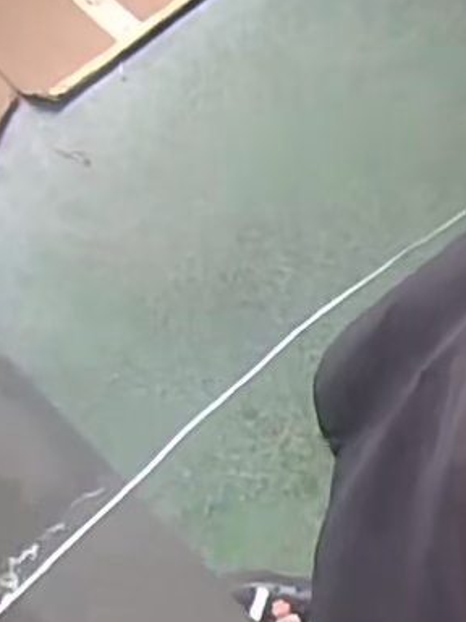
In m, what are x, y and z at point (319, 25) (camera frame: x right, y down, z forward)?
(0.139, -0.466, 1.522)

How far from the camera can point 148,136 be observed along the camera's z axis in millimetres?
1460

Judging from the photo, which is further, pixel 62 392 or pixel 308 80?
pixel 308 80

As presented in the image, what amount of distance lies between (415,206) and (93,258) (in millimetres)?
493

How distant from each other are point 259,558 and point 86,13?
0.895m

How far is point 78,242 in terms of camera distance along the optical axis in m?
1.374

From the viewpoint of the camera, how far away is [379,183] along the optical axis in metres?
1.451

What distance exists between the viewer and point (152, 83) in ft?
4.849

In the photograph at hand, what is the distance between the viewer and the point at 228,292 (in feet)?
4.531

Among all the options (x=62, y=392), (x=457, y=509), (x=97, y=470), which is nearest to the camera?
(x=457, y=509)

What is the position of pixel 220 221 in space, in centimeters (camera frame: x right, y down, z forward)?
(-2.0, -13.8, 142.4)

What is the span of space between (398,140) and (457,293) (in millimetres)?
933

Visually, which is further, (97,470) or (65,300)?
(65,300)

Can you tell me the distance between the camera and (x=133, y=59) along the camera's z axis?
148.7 centimetres

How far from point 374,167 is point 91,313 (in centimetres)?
49.2

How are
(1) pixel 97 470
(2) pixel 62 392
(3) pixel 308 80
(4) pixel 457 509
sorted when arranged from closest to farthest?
(4) pixel 457 509 → (1) pixel 97 470 → (2) pixel 62 392 → (3) pixel 308 80

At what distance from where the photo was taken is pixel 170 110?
147.4cm

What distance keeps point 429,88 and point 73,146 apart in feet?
1.858

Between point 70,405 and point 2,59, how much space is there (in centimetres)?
58.5

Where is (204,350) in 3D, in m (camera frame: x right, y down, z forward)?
(-0.043, 0.057, 1.370)

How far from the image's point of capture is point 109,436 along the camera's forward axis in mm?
1324

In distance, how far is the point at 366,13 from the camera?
153.2 cm

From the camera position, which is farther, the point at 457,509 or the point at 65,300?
the point at 65,300
